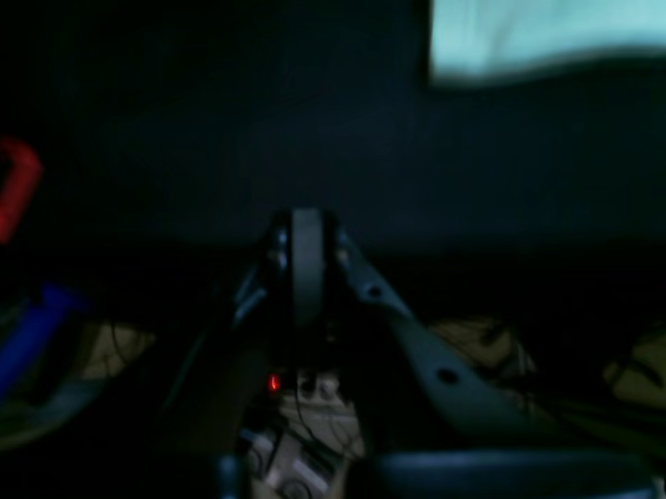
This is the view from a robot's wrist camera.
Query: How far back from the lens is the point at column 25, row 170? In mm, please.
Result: Approx. 223 mm.
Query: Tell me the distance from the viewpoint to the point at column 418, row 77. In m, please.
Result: Approx. 0.199 m.
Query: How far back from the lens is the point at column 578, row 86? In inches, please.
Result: Approx. 7.2 in.
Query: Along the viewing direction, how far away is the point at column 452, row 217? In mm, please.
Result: Approx. 184 mm.
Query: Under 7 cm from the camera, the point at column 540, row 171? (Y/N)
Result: N.
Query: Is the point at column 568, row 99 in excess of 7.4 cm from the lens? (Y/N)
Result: Y.
